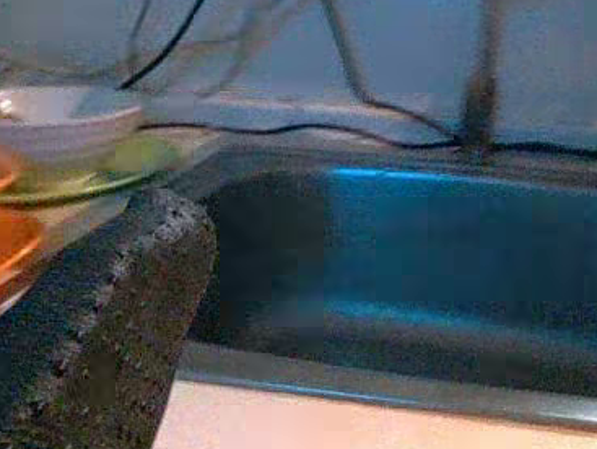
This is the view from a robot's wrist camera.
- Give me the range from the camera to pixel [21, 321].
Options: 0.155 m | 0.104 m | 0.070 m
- 0.070 m
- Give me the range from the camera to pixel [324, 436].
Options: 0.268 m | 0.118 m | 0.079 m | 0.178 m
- 0.268 m
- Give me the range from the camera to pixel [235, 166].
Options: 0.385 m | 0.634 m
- 0.634 m
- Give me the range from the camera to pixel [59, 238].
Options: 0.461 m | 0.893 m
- 0.461 m
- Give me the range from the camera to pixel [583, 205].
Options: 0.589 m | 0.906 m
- 0.589 m
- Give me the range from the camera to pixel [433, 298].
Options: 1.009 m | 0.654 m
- 0.654 m
